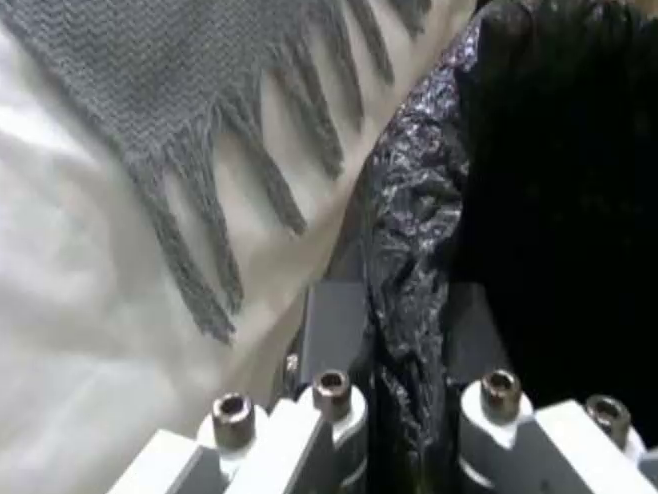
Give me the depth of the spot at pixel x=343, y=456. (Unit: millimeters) 91
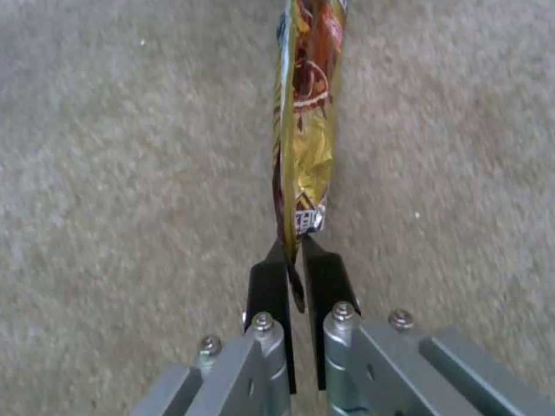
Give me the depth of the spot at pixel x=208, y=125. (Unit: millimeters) 184
